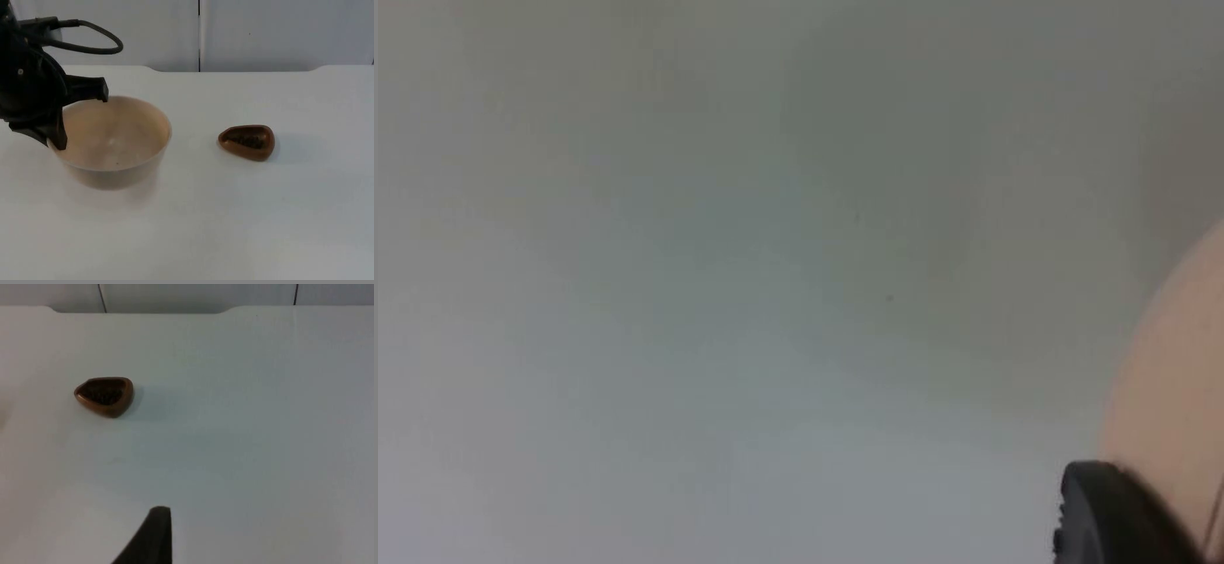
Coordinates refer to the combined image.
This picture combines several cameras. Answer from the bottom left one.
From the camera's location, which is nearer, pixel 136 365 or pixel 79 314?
pixel 136 365

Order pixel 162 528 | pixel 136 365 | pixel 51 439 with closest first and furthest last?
pixel 162 528 < pixel 51 439 < pixel 136 365

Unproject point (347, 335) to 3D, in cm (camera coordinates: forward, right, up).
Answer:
(63.5, 28.4, 17.5)

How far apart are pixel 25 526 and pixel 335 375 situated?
0.497 m

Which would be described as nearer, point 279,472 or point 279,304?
point 279,472

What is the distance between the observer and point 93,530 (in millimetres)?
427

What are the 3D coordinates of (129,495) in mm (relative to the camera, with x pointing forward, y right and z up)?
(455, -72, -78)

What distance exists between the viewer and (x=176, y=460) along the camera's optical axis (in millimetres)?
485

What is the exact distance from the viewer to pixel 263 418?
52.2cm

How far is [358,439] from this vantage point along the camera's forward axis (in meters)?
0.484

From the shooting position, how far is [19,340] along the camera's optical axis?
2.321ft

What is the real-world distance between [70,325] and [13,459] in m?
0.339

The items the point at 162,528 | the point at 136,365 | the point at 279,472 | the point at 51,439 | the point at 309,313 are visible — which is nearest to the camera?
the point at 162,528

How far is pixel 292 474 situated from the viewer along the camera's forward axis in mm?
456

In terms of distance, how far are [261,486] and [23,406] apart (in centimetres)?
39.8

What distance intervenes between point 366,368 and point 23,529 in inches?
21.72

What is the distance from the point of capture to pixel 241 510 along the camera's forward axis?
42.9 cm

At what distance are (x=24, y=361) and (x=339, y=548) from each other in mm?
594

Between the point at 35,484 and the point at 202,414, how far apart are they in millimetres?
252

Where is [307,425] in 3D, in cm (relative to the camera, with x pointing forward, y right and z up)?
(50.8, 17.2, 1.3)

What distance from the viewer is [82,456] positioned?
0.503 meters

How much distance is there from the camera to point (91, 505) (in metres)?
0.450
